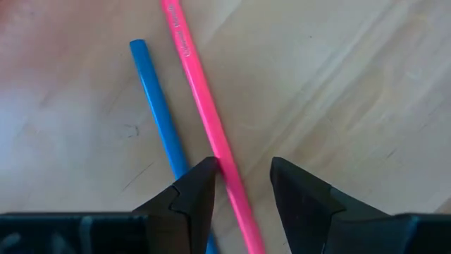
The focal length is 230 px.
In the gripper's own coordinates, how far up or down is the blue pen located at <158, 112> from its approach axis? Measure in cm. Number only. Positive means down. -2.6
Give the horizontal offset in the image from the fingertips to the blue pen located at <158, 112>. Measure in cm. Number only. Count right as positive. -4.2
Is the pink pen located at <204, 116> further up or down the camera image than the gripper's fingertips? up
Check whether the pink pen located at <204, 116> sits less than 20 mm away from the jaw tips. no
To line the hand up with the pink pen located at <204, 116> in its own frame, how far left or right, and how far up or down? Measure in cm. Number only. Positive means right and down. (-2.1, -2.4)
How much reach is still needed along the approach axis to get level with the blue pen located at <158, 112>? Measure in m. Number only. 0.007
